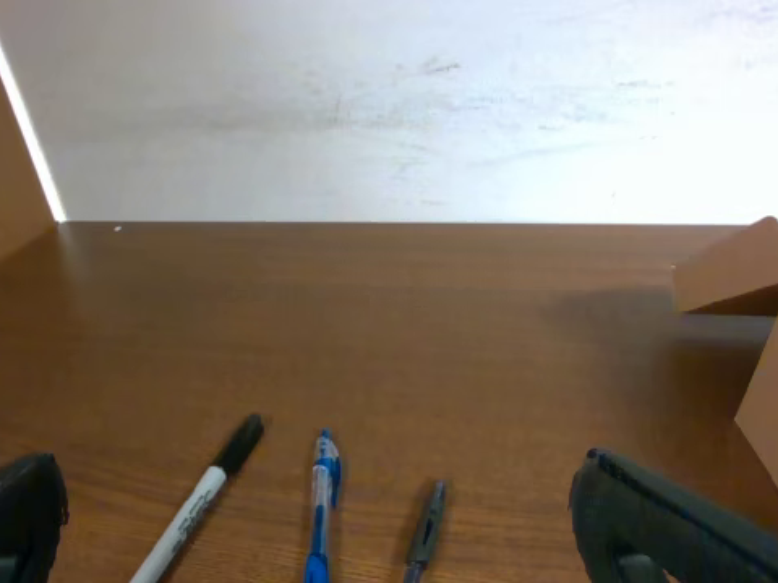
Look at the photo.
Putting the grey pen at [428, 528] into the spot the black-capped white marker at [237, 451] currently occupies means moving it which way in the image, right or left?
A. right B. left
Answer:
B. left
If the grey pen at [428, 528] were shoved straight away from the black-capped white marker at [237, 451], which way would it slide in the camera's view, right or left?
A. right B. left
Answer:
A. right
